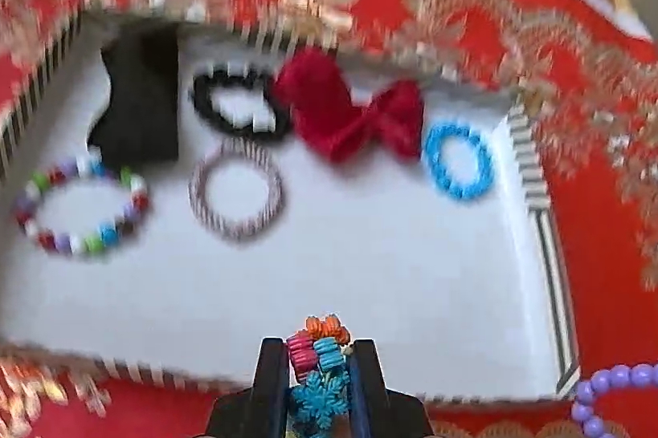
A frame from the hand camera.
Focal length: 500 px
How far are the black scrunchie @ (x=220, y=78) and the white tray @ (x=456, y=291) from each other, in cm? 20.5
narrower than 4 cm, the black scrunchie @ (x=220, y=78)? No
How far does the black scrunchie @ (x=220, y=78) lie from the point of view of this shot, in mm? 312
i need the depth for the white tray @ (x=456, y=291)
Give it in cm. 29.4
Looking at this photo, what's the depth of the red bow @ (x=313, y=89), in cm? 29.9
